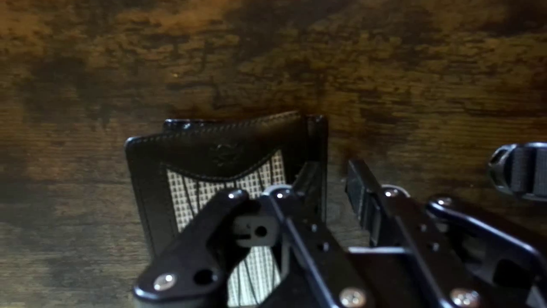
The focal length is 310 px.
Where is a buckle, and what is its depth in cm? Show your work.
Pixel: (519, 170)
Endpoints: (517, 143), (517, 196)
Size in pixels = 196 − 143 = 53 px
Actual size ≈ 2.4 cm
Depth = focal length × actual size ÷ size in pixels = 310 × 2.4 ÷ 53 = 14.0 cm
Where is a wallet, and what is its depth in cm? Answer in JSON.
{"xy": [226, 154], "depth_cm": 15.2}
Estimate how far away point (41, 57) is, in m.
0.167
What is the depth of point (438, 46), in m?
0.159
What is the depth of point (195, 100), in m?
0.172
